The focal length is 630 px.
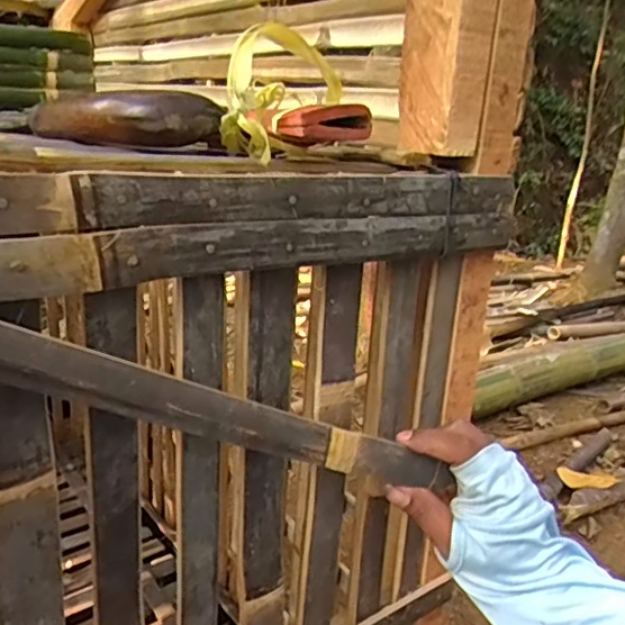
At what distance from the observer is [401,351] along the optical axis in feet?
1.44

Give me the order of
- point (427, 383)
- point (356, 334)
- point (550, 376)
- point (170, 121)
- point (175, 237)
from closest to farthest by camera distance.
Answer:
point (175, 237) < point (170, 121) < point (356, 334) < point (427, 383) < point (550, 376)

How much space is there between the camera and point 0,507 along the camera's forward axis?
0.30 meters

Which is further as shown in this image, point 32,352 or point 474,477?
point 474,477

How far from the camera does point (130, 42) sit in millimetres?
967

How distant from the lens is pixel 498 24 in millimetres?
414

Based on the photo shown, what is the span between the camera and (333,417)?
410mm

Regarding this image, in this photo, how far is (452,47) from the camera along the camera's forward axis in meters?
0.40

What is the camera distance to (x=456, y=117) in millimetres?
411

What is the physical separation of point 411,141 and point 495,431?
171.6 cm

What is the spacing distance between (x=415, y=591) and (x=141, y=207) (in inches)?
15.33

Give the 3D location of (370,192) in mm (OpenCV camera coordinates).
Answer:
(34, -71, 375)

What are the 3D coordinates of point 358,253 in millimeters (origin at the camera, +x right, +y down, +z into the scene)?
(27, -35, 380)

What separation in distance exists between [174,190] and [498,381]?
1821 millimetres

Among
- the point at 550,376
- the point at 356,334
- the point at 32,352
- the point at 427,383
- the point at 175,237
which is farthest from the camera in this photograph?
the point at 550,376

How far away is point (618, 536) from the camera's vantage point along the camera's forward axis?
1.51 meters

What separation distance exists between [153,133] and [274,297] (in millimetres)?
113

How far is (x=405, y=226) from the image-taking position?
0.40m

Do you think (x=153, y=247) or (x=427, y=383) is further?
(x=427, y=383)

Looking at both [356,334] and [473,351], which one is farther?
[473,351]

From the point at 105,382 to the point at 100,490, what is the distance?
0.07m

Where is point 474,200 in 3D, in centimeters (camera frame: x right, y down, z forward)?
(11.0, -7.6, 43.0)

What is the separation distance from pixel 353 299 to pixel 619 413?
2.00 m
